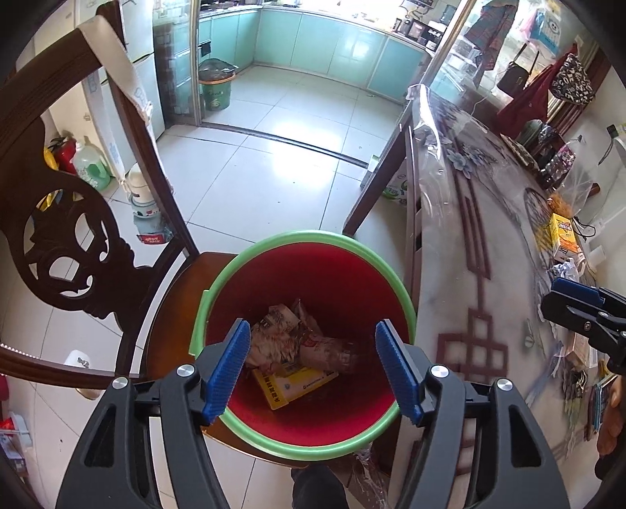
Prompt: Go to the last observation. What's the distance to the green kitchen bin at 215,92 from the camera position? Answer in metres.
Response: 1.25

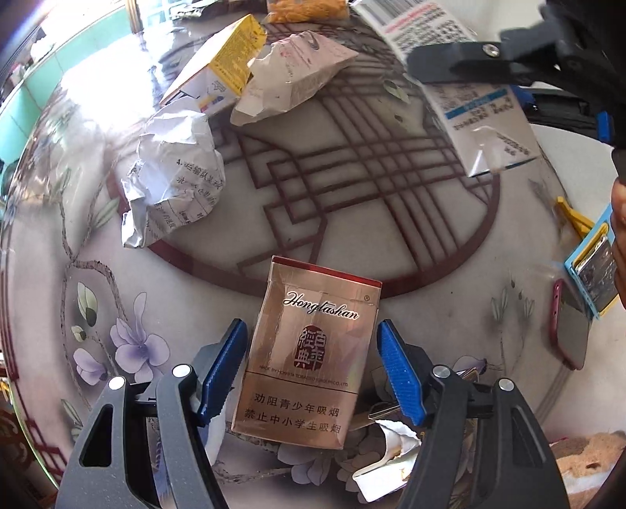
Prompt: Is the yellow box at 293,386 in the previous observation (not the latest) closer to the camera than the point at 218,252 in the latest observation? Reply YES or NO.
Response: NO

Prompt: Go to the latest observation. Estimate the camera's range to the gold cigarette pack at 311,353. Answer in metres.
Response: 0.10

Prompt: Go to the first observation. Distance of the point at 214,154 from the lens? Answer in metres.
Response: 1.19

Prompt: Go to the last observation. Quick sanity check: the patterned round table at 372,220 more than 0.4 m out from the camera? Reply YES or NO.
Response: NO

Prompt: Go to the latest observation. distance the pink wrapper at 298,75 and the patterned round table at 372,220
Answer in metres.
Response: 0.11

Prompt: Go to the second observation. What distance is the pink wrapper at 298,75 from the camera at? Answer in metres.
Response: 0.12

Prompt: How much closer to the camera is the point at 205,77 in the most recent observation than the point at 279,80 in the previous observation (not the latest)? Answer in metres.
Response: 1.66

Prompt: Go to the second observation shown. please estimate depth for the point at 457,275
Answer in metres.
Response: 0.15

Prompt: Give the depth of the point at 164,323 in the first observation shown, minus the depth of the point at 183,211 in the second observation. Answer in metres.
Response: 0.32

